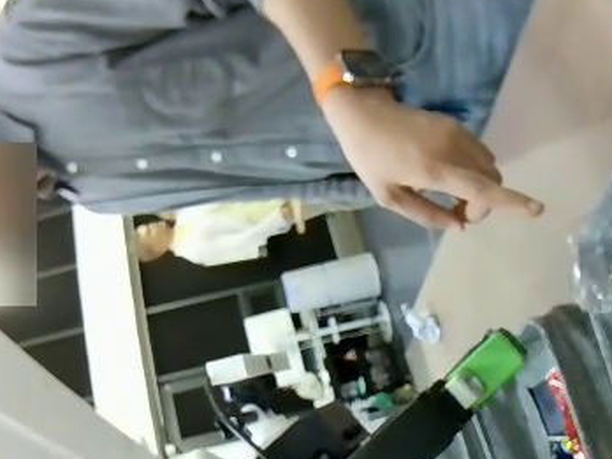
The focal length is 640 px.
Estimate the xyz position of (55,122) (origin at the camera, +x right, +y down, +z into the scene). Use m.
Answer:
(-0.304, -0.135, 0.740)

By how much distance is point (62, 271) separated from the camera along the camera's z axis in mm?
7027

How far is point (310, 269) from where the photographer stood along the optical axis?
5506 millimetres

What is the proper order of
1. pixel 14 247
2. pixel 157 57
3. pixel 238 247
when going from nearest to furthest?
pixel 14 247, pixel 157 57, pixel 238 247

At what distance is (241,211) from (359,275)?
6.087 ft

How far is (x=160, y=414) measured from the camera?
21.834 ft

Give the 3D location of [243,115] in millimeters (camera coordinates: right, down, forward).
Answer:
(-76, -139, 773)

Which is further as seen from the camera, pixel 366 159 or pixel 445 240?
pixel 445 240

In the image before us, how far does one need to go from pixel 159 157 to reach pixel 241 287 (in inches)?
256.67

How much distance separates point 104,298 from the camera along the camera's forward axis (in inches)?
271.82

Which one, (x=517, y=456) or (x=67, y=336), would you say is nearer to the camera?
(x=517, y=456)

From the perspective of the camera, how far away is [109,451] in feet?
15.809

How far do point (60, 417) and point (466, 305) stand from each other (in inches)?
144.77

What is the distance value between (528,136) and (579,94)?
4.98 inches

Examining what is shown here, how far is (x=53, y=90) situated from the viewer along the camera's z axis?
712 mm

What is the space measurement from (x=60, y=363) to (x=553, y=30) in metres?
6.875

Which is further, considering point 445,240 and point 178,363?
point 178,363

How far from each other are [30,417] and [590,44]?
3.697 metres

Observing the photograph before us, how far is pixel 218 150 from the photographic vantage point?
796mm

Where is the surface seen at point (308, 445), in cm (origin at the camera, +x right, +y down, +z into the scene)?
(0.0, 12.7, 36.8)

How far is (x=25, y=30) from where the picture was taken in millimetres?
676

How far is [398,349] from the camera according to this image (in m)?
5.430

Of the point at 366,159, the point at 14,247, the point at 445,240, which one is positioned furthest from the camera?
the point at 445,240
